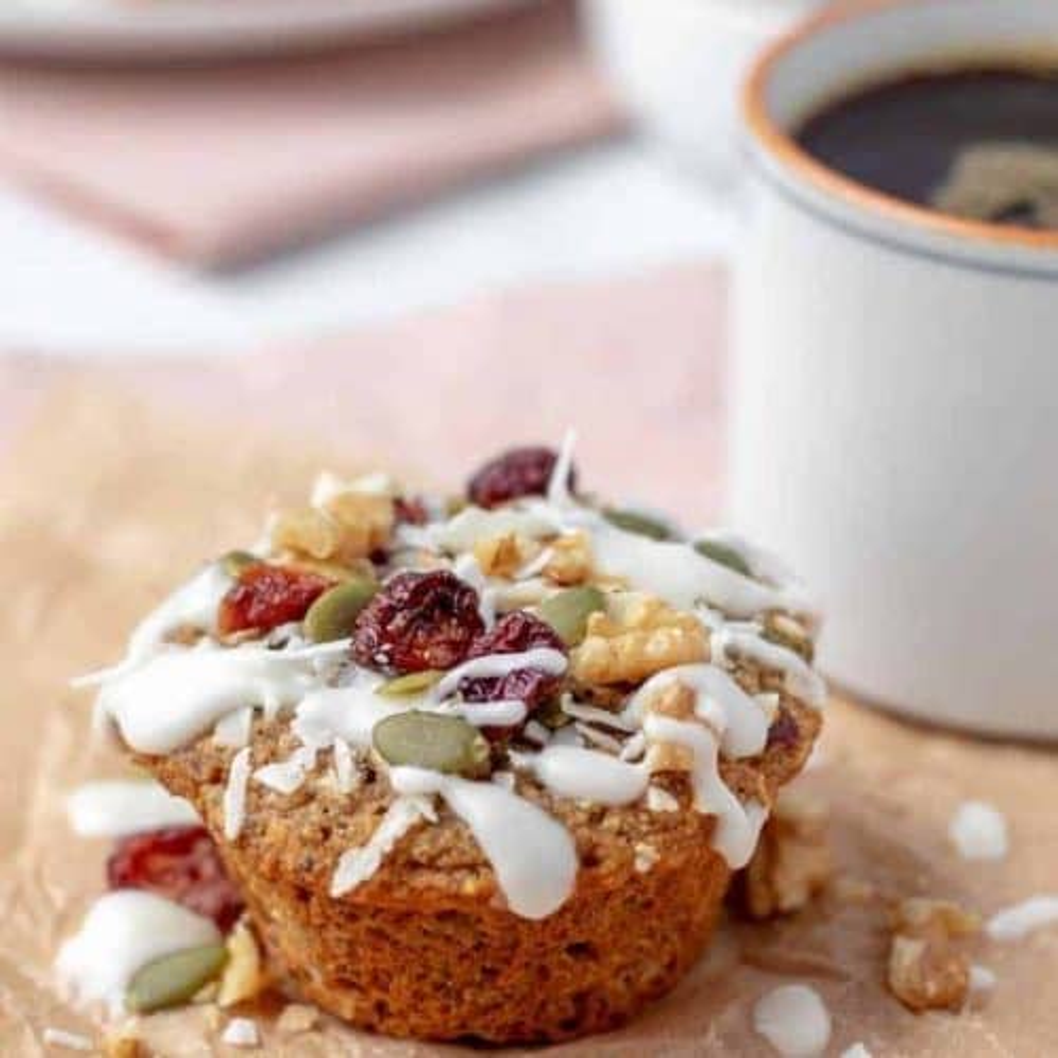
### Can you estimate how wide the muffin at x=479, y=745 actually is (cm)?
That'd be about 7.1 cm.

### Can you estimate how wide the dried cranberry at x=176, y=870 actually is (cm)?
That'd be about 0.8 cm.

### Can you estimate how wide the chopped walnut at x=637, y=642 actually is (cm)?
That'd be about 0.9 cm.

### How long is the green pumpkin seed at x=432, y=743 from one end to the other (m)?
around 0.011 m

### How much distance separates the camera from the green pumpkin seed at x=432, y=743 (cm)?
Depth: 34.4 cm.

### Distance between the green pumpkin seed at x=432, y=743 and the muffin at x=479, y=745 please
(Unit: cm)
Roughly 0.5 cm.

